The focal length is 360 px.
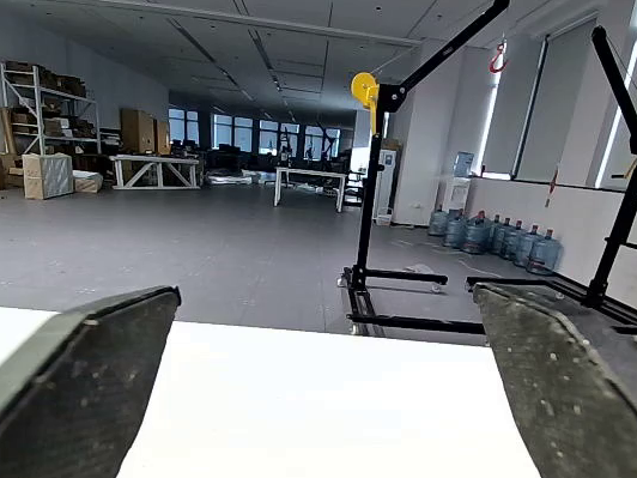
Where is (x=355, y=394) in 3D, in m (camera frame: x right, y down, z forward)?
(0.034, 0.143, 0.320)

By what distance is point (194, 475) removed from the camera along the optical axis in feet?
0.733

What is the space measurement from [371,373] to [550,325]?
1.032 feet

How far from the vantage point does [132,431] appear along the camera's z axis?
0.240 ft

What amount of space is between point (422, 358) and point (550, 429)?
13.80 inches

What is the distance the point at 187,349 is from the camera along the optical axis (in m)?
0.367

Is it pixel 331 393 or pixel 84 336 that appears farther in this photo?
pixel 331 393

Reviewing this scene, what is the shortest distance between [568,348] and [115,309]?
8.4 centimetres

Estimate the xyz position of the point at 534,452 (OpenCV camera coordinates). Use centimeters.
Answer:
(4.3, 4.3, 6.9)

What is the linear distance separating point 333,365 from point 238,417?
0.383 feet

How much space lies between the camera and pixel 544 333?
6.9 centimetres

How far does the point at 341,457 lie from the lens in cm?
25.0

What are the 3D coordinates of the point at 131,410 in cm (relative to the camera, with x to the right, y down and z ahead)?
(-3.9, 3.6, 7.3)

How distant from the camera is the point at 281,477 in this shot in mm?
228

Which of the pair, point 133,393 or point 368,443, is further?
point 368,443

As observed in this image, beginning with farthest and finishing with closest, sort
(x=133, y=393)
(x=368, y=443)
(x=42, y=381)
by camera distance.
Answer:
1. (x=368, y=443)
2. (x=133, y=393)
3. (x=42, y=381)

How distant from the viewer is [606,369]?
0.055 metres

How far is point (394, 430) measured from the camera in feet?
0.918

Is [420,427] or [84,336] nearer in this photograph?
[84,336]

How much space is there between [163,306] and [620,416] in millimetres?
90

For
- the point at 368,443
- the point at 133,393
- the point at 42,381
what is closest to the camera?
the point at 42,381

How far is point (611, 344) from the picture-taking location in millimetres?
59
